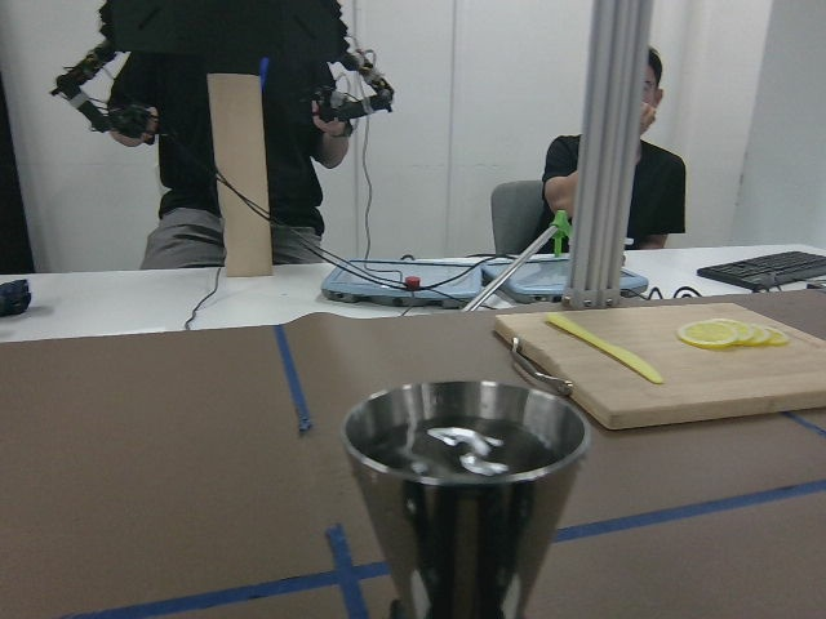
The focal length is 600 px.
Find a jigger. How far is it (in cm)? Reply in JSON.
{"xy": [466, 467], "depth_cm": 13.4}
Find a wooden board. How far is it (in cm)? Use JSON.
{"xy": [738, 381], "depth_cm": 53.1}
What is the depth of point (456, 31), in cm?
248.6
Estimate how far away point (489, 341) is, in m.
0.650
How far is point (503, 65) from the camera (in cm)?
259.0
